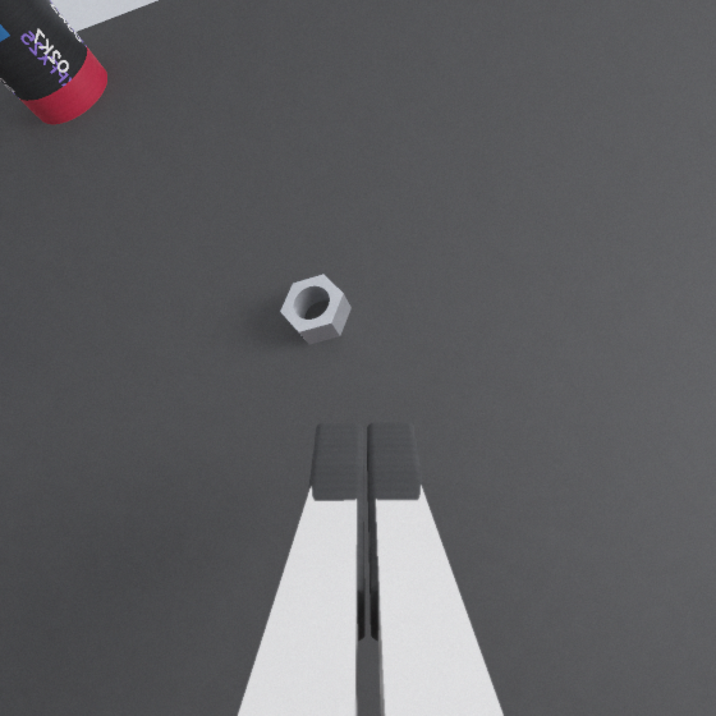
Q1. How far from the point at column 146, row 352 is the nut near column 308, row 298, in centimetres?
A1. 6.7 centimetres

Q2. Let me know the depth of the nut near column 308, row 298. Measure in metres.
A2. 0.167 metres

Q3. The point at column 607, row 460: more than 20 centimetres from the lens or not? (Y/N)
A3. N

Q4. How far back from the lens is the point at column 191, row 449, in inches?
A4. 6.3 inches

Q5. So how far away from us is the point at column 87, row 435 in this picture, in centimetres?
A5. 17.4 centimetres

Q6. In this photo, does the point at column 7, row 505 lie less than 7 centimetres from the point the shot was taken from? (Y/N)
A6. N

